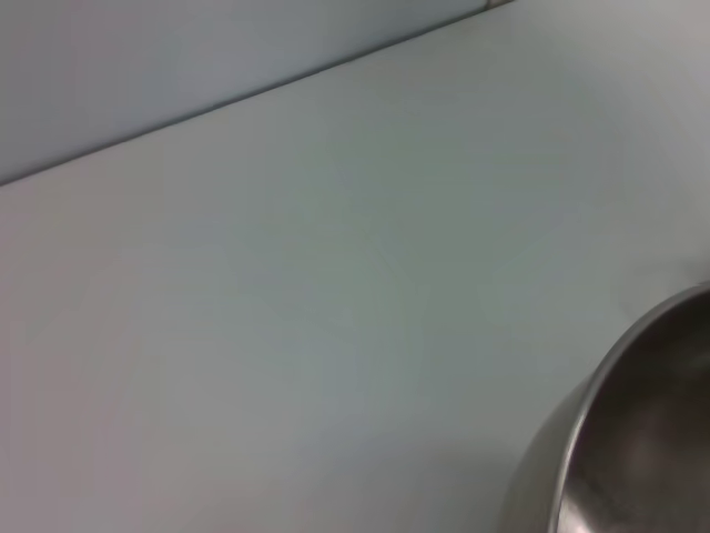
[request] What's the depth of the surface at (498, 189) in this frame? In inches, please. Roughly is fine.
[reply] 16in
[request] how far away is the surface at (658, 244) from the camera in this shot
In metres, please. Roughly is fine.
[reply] 0.40m
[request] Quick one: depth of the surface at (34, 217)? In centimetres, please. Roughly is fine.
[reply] 33cm
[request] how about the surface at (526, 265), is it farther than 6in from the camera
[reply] yes
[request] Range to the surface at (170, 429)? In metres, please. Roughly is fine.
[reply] 0.29m
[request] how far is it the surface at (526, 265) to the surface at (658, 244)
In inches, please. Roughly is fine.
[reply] 3in
